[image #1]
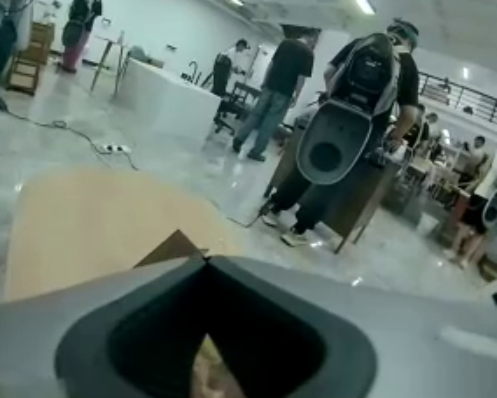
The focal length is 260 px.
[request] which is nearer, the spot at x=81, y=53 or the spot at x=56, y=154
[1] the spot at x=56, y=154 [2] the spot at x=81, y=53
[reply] 1
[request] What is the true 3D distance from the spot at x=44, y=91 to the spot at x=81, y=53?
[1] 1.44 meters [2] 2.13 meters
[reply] 1
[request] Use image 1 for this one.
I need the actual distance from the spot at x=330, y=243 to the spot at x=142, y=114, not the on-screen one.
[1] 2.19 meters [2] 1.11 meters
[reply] 1
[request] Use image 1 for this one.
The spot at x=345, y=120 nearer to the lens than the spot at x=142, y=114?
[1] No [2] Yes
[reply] 2
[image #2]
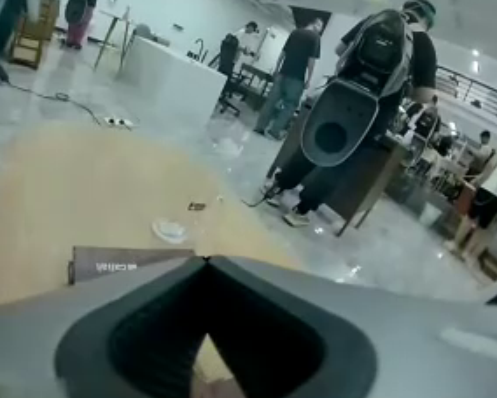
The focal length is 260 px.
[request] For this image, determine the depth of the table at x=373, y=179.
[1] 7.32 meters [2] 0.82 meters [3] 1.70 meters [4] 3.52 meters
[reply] 3
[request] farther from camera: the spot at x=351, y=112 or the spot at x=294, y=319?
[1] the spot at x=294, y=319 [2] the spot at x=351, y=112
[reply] 2
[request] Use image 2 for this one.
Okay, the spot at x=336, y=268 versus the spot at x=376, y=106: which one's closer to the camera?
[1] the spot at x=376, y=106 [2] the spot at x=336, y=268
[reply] 1
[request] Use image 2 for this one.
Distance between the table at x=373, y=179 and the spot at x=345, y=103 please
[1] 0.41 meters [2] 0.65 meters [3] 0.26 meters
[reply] 2
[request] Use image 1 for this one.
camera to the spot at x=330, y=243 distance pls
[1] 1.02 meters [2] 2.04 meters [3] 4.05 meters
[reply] 2
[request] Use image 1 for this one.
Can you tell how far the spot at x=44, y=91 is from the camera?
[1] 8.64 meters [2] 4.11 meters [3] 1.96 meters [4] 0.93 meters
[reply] 3
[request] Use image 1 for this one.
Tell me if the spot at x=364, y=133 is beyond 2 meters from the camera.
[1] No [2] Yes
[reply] 1
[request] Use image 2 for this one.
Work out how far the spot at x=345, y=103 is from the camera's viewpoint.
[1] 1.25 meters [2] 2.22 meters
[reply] 1
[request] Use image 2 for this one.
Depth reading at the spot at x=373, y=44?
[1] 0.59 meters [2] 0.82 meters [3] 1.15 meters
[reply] 3
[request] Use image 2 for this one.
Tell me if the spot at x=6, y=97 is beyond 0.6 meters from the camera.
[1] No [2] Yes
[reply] 2
